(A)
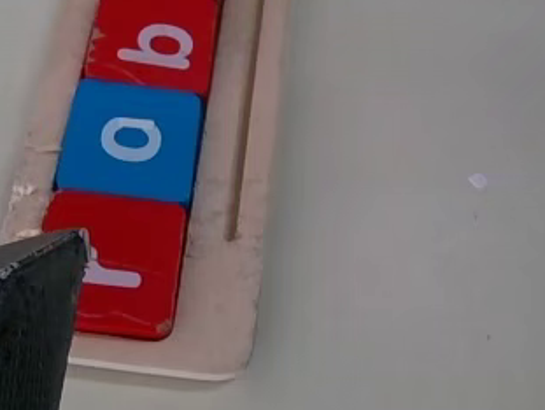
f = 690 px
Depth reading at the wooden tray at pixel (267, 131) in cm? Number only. 16.9
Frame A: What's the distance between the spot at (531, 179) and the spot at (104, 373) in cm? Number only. 11.7
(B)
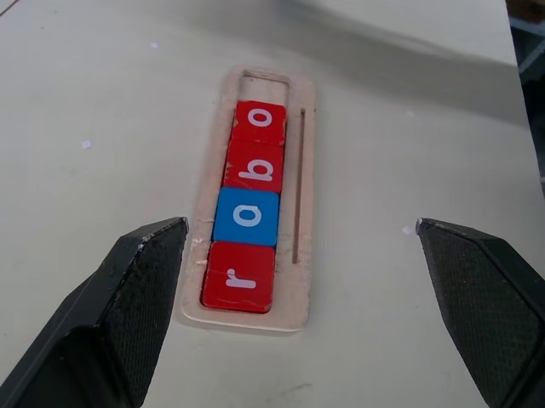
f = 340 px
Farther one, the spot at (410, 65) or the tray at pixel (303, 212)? spot at (410, 65)
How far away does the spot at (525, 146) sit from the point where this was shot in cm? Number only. 22.3
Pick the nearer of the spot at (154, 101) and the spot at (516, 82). spot at (154, 101)
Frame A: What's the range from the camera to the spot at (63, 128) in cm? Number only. 16.1
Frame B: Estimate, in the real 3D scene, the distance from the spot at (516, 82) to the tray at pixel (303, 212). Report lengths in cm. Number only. 21.4
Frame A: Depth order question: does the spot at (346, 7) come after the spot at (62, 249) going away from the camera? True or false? true
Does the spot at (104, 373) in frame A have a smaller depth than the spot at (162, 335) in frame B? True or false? false
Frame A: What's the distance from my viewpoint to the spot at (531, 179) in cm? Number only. 18.1
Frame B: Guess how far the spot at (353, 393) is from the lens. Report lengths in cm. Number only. 14.0
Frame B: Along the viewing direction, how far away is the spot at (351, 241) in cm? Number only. 17.4
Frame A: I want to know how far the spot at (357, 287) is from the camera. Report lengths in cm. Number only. 16.1
